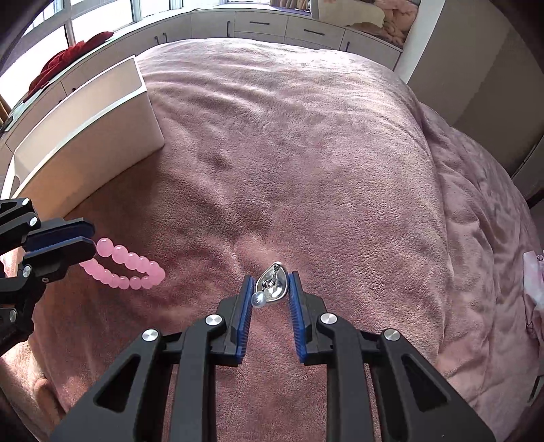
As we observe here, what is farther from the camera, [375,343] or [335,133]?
[335,133]

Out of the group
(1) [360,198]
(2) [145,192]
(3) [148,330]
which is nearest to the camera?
(3) [148,330]

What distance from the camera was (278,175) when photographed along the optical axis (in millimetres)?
227

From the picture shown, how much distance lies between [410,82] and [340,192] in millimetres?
1073

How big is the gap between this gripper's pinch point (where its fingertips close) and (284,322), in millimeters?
59

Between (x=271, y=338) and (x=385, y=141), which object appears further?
(x=385, y=141)

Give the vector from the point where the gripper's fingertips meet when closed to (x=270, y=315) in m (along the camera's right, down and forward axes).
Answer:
(-0.002, 0.041, 0.041)

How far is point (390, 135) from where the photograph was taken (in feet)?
0.73

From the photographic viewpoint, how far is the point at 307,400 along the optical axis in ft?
0.42

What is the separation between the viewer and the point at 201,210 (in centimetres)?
20.7

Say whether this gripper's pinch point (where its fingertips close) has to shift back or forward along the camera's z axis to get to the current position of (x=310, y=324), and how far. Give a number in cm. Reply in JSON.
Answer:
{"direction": "back", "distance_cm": 5.3}

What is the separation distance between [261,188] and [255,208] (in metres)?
0.02

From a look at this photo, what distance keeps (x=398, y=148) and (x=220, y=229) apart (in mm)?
230

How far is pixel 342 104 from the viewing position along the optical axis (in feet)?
0.84

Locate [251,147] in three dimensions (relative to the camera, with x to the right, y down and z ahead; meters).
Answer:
(-0.025, -0.097, 0.244)

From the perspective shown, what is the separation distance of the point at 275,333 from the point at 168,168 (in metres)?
0.21

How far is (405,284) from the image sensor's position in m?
0.15

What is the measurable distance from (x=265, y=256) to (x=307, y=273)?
0.04 m

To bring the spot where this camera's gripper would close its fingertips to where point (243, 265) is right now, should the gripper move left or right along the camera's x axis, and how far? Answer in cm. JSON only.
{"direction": "left", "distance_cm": 2.7}

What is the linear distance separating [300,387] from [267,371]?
0.03m

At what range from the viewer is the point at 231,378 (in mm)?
143

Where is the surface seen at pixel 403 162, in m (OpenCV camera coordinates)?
(0.155, -0.075, 0.203)

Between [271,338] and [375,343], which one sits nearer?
[375,343]

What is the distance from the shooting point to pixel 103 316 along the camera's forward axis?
15.3 centimetres

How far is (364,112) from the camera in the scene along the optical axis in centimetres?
24.5

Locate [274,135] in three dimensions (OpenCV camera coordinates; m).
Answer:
(0.003, -0.116, 0.249)

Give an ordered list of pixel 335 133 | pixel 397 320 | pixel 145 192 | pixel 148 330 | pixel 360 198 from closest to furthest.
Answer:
pixel 148 330 → pixel 397 320 → pixel 360 198 → pixel 145 192 → pixel 335 133
